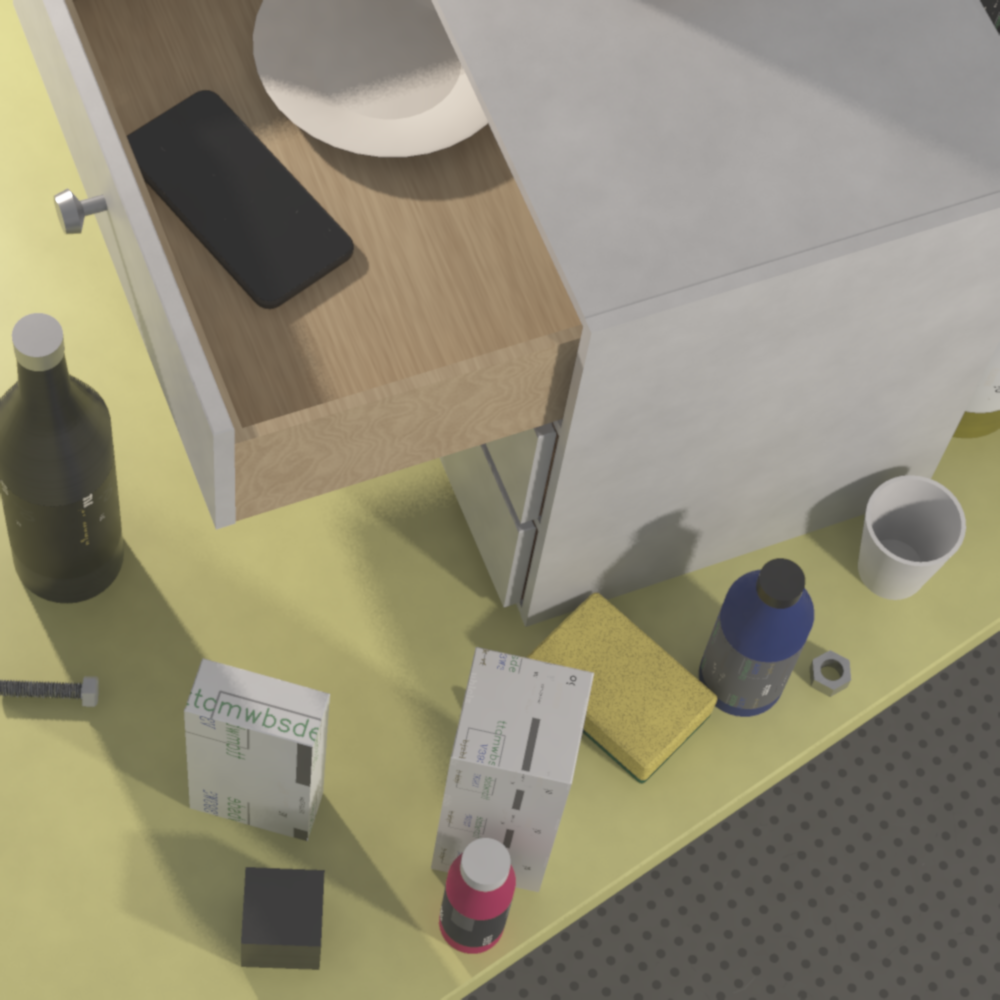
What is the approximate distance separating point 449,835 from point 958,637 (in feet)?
1.34

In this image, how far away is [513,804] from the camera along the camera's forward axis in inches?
64.37

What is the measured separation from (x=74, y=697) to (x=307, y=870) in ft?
0.69

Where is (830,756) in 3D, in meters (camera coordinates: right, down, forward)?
(0.350, 0.272, 2.840)

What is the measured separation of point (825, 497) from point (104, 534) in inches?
19.46

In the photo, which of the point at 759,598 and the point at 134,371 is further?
the point at 134,371

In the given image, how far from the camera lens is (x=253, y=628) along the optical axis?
1.84 meters

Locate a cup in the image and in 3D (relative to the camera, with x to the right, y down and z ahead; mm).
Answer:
(908, 535), at (288, 25, 1894)

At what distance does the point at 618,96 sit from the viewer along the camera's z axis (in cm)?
156.6

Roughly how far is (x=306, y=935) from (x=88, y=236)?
57.1cm

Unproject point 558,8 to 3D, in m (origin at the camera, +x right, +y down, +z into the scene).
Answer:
(0.035, -0.292, 1.591)

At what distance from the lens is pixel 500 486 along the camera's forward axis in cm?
175.4

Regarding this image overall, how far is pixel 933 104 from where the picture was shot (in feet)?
5.19

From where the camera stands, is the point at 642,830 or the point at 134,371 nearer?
the point at 642,830

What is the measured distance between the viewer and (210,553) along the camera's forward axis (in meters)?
1.86

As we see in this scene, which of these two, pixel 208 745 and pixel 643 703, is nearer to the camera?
pixel 208 745

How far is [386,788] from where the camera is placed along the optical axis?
1.79m

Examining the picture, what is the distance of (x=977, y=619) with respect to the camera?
188.4 cm

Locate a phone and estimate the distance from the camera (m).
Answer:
(238, 199), 1.654 m
